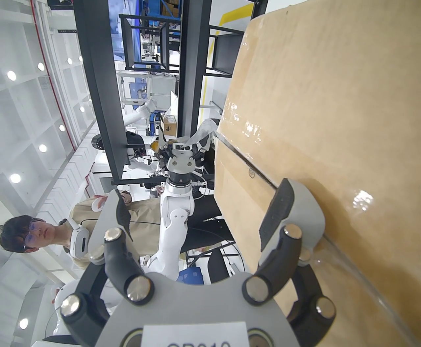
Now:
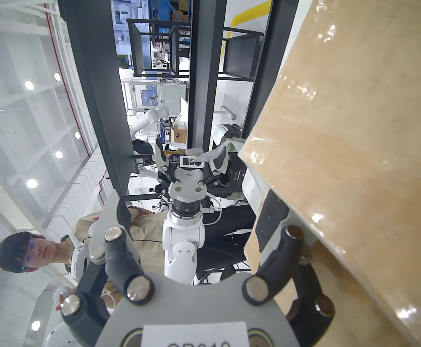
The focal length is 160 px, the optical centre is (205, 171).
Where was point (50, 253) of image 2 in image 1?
[50, 234]
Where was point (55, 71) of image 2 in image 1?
[38, 61]
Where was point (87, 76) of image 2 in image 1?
[92, 72]
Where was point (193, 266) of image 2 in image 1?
[185, 231]
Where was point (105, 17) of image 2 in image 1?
[104, 18]
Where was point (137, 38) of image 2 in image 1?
[128, 32]
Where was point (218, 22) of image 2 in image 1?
[204, 31]
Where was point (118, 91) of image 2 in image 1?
[114, 84]
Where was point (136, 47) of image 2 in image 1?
[127, 41]
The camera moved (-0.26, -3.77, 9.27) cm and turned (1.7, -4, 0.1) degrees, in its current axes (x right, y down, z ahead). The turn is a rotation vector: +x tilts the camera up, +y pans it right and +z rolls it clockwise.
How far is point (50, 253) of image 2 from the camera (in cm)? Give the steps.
In image 1: (50, 234)
Lens distortion: too large to triangulate
Estimated depth ≈ 70.1 cm
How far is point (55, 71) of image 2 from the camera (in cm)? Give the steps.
In image 1: (38, 61)
Lens distortion: too large to triangulate
Estimated depth ≈ 392.2 cm
